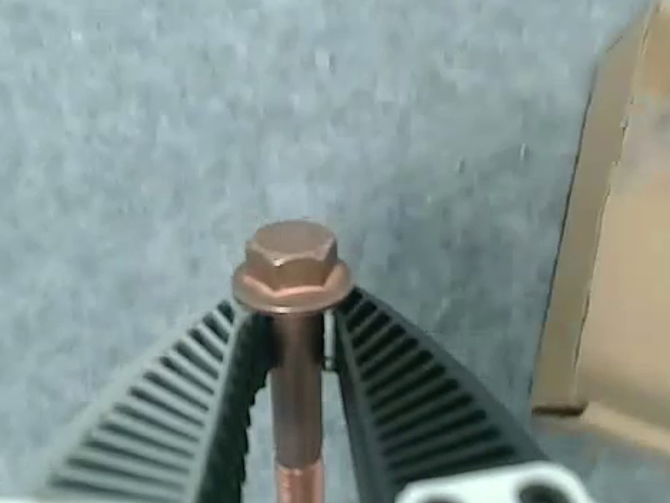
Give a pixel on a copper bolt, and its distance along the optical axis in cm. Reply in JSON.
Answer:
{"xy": [293, 280], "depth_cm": 11.1}

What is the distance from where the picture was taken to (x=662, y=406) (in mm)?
223

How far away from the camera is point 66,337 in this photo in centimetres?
22.1

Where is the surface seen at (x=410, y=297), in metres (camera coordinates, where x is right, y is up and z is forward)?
(0.028, -0.017, 0.238)

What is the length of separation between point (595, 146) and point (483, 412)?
179 mm

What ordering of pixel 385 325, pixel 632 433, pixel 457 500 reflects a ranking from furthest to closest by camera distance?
1. pixel 632 433
2. pixel 385 325
3. pixel 457 500

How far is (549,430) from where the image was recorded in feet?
0.730

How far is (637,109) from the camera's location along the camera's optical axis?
0.253m

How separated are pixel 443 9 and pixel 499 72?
3.5 centimetres

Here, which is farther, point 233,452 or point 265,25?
point 265,25

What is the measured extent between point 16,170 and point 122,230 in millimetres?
46

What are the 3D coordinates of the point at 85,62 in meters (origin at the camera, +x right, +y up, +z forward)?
(-0.097, 0.074, 0.250)

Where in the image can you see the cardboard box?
[606,235]

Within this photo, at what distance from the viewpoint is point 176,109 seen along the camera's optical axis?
24.7cm

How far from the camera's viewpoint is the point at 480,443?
84 millimetres

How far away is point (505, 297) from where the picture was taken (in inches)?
9.43

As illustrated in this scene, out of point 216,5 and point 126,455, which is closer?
point 126,455

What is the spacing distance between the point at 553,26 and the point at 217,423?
0.245 metres

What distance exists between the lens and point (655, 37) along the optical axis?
23.9 centimetres
